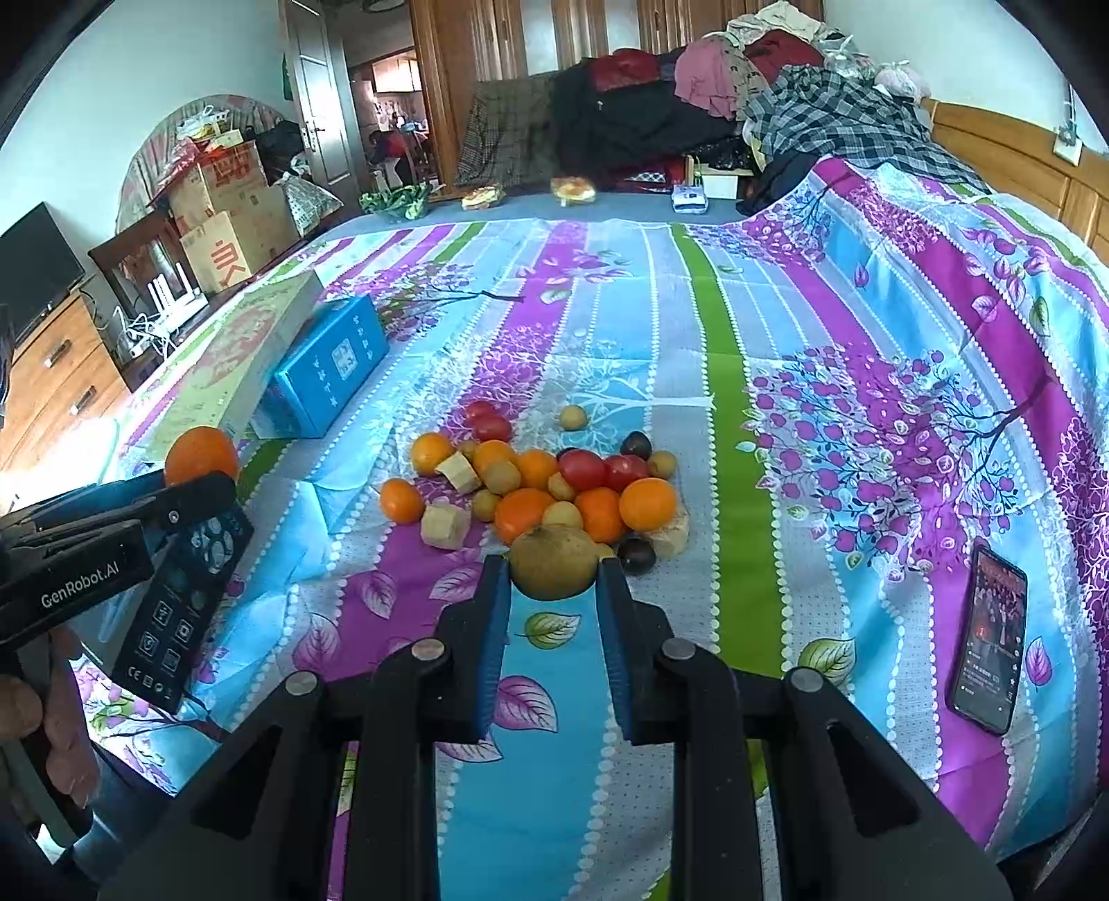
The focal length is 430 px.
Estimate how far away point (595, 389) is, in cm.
41.0
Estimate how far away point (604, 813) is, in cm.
16.4
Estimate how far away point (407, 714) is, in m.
0.06
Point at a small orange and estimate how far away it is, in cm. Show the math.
Position in the image: (598, 504)
Endpoints: (593, 488), (613, 542)
Size in pixels = √((613 − 593)² + (542 − 488)²) = 58 px
Real size ≈ 3.8 cm
Distance from the camera = focal length × real size / size in pixels = 430 × 3.8 / 58 = 28.2 cm
